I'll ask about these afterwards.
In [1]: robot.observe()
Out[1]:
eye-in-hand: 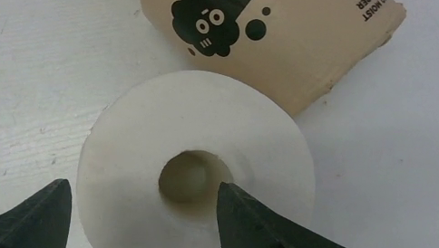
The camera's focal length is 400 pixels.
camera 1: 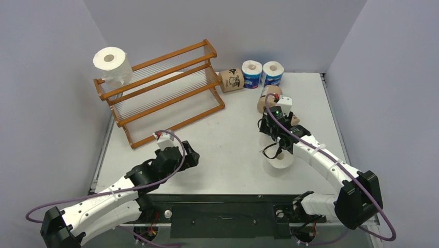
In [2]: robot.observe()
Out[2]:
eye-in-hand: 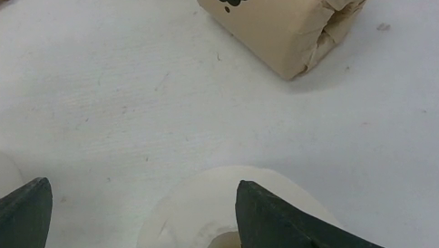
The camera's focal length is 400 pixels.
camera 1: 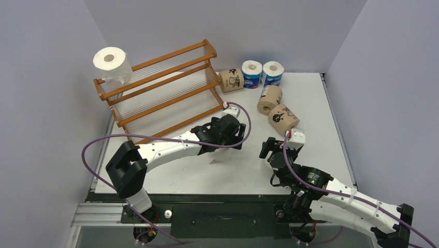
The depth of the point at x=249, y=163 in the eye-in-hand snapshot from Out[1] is 19 centimetres.
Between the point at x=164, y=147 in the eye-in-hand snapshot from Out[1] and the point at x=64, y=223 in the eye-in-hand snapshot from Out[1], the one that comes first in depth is the point at x=64, y=223 in the eye-in-hand snapshot from Out[1].
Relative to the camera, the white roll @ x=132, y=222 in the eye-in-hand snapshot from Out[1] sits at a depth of 18 centimetres.
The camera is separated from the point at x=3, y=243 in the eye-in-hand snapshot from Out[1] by 8 centimetres.
